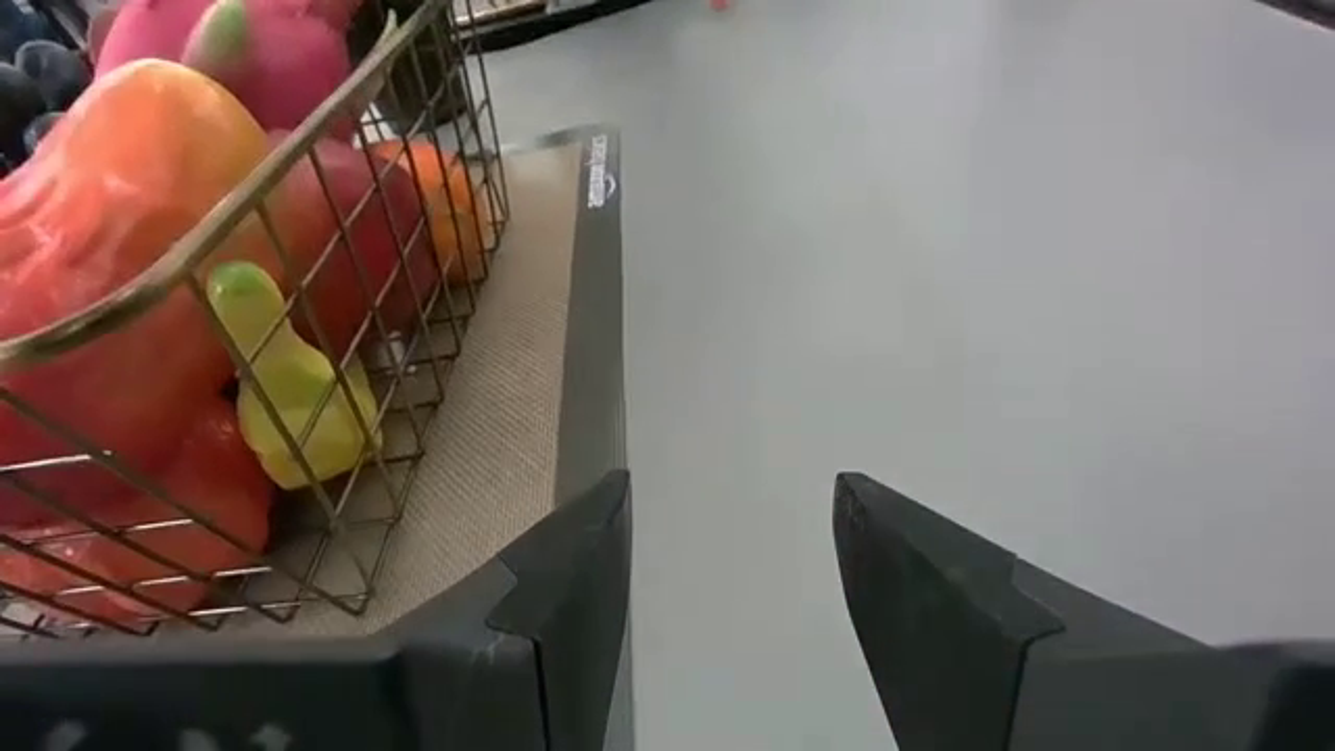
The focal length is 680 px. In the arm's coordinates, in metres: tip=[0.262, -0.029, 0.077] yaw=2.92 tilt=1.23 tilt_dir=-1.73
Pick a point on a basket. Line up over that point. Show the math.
Basket: at (76, 595)
Spot straight below the gripper: (774, 697)
Gap right in the picture ≈ -0.176 m
Gap up in the picture ≈ 0.028 m
Picture right, in the arm's axes = (cos(yaw), sin(yaw)) = (cos(2.92), sin(2.92)) = (-0.976, 0.220)
Picture up, in the arm's axes = (-sin(yaw), cos(yaw)) = (-0.220, -0.976)
Move = gap right · picture right + gap up · picture up = -0.176 · (-0.976, 0.220) + 0.028 · (-0.220, -0.976) = (0.166, -0.066) m
Target = tip + move = (0.262, -0.029) + (0.166, -0.066) = (0.428, -0.095) m
Length of the move = √(0.166² + (-0.066)²) = 0.179 m
Already lined up (within 0.02 m)? 0.179 ≥ 0.02, so no
